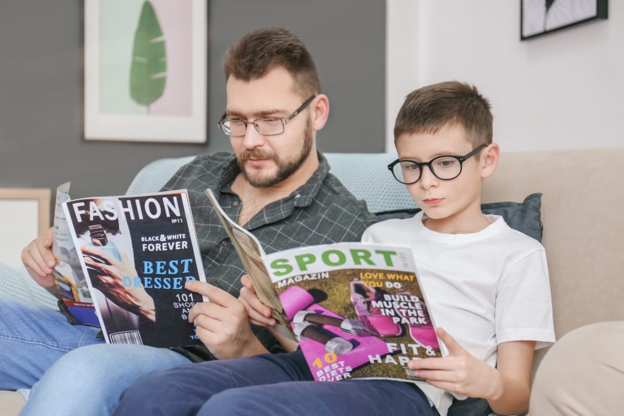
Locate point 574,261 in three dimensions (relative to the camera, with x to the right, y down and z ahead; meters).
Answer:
(0.52, 0.11, 1.27)

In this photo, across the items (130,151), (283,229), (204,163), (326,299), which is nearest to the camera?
(326,299)

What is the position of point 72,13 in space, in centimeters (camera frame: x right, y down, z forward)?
(-108, -87, 290)

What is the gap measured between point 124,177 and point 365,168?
1501 mm

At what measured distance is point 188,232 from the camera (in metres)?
1.23

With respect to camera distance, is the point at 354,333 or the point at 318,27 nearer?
the point at 354,333

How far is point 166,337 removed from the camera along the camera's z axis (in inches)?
51.2

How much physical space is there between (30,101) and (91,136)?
0.29m

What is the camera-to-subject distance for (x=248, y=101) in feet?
5.03

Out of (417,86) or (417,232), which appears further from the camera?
(417,86)

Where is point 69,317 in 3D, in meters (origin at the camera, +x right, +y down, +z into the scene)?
(-0.56, 0.25, 1.49)

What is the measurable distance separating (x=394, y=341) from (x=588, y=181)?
0.60 meters

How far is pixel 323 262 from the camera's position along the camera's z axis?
0.98 metres

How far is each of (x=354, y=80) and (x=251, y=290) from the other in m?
2.25

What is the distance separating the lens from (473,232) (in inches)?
51.8

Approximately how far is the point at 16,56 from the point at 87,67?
0.98 ft

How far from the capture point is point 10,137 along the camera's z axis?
2816 millimetres

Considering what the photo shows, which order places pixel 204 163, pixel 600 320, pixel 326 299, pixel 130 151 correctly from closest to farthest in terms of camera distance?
pixel 326 299 → pixel 600 320 → pixel 204 163 → pixel 130 151

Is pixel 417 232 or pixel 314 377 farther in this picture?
pixel 417 232

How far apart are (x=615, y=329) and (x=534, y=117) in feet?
5.80

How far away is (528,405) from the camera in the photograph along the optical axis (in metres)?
1.15

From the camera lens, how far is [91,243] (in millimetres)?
1267

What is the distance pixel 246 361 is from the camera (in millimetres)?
1160
